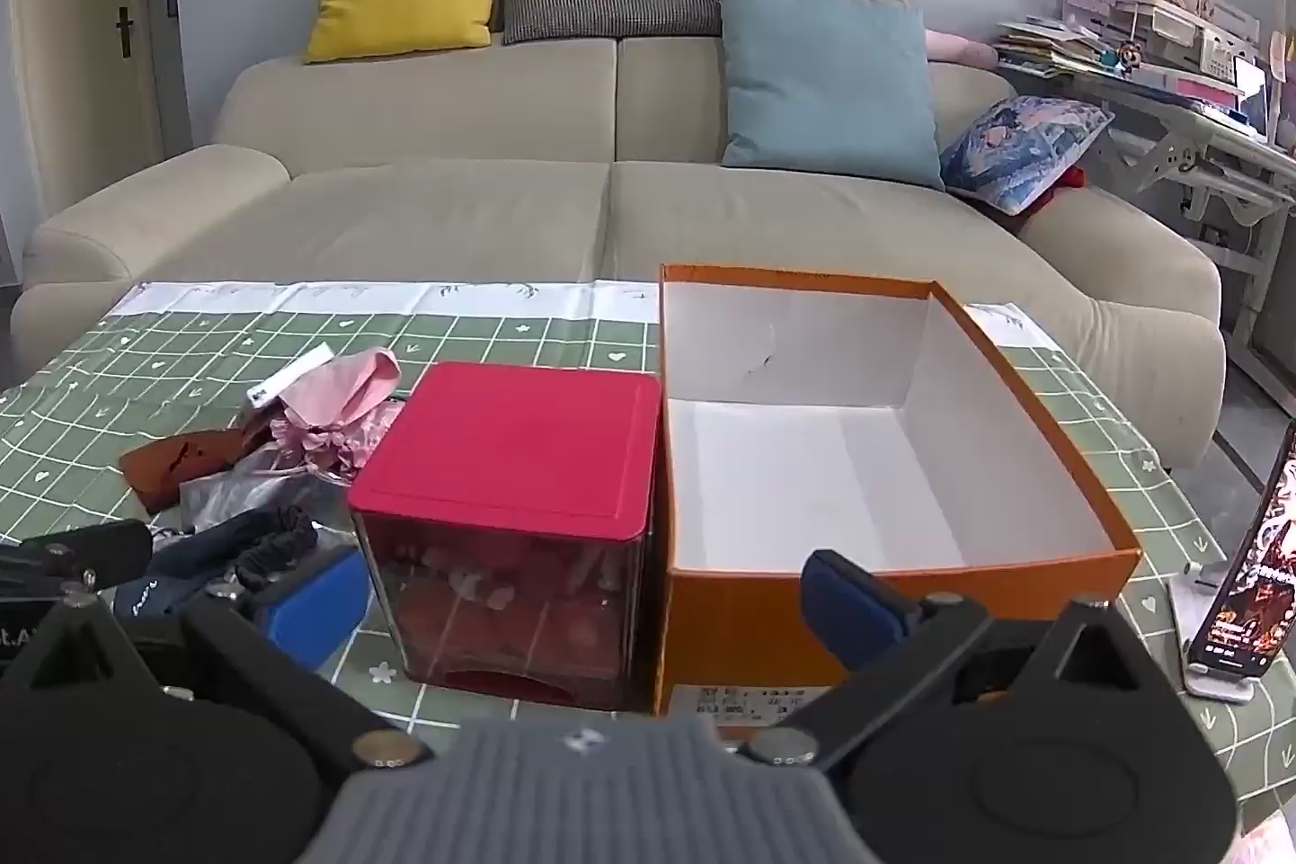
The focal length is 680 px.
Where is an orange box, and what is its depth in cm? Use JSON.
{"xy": [849, 414], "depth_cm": 49.5}
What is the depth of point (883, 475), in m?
0.43
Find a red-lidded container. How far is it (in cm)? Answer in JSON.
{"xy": [500, 503], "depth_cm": 24.6}
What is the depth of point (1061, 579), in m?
0.21
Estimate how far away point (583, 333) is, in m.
0.62
